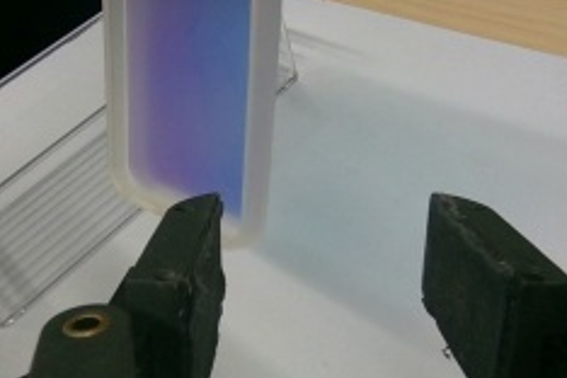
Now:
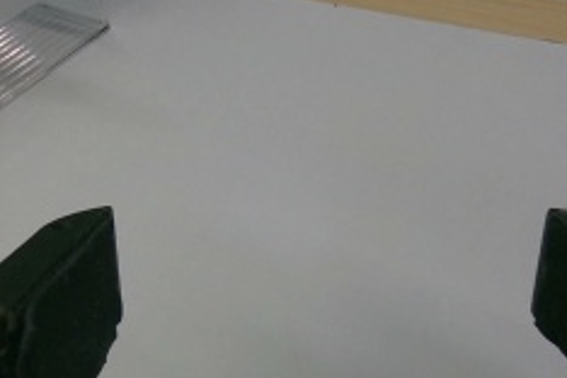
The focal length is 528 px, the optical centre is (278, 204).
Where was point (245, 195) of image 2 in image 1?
hidden
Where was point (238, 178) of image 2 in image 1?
hidden
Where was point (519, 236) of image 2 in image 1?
out of view
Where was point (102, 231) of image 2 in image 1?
on the gripper
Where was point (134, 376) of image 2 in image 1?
out of view
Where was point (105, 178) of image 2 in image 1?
[308, 277]
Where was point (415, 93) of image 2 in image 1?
out of view
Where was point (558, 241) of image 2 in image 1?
on the gripper
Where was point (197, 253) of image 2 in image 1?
out of view
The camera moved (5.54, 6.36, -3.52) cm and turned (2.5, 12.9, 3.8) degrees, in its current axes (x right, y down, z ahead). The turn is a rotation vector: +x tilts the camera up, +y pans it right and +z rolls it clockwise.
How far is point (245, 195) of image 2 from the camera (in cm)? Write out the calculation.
Match in image 1: hidden, so can't triangulate
Depth ≈ 27.2 cm
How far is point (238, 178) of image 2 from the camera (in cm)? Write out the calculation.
Match in image 1: hidden, so can't triangulate
Depth ≈ 28.1 cm
